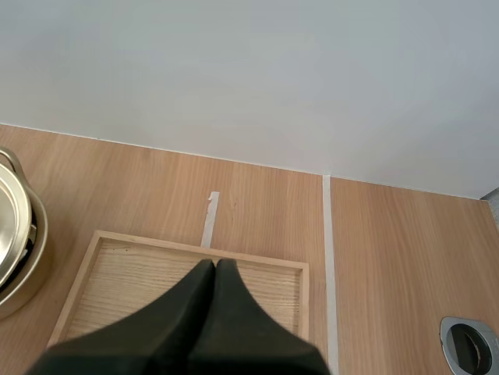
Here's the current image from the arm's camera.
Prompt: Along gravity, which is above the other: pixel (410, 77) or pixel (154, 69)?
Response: pixel (410, 77)

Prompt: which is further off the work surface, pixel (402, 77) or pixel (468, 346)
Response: pixel (402, 77)

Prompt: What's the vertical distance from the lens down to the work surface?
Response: 37.6 centimetres

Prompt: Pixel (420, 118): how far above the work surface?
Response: 14.1 centimetres

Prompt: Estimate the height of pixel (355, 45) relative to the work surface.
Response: 21.4 centimetres

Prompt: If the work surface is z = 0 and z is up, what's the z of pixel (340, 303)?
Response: 0.0 centimetres

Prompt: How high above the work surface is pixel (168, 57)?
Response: 16.5 centimetres

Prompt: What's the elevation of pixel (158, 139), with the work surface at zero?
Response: 2.2 centimetres

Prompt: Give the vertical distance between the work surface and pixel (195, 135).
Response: 4.3 centimetres

